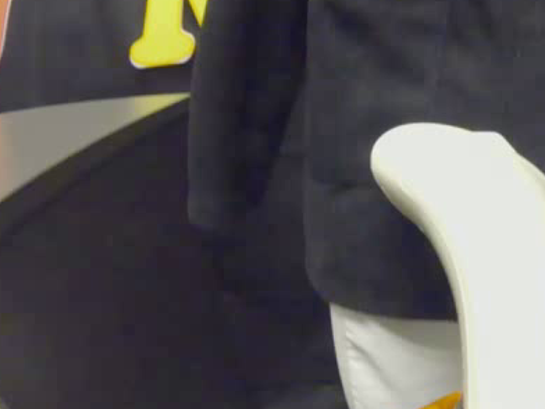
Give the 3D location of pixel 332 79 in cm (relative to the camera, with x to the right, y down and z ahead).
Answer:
(3.0, -8.1, 25.2)

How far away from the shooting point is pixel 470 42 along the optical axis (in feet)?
0.698

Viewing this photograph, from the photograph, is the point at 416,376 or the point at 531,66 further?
the point at 416,376

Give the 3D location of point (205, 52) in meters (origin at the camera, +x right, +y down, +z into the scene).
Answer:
(-0.060, -0.115, 0.298)

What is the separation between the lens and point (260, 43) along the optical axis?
11.52 inches

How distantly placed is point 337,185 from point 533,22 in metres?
0.153

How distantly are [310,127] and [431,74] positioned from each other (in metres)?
0.080

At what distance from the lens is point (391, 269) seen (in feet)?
0.825

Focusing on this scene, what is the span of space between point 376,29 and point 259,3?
0.094 meters

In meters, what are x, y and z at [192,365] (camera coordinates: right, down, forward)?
(-0.096, 0.167, 0.412)

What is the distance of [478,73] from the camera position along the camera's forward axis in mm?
215

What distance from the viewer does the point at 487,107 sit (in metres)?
0.215

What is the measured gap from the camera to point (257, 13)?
0.927 feet

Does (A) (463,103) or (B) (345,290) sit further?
(B) (345,290)

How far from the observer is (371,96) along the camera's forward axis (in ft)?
0.799

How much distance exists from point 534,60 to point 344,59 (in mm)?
108

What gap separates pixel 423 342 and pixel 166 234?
23.8cm

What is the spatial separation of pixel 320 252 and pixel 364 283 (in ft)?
0.116

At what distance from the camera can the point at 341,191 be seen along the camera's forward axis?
10.36 inches

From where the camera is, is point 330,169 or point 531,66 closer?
point 531,66

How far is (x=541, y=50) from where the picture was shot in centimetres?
19.4
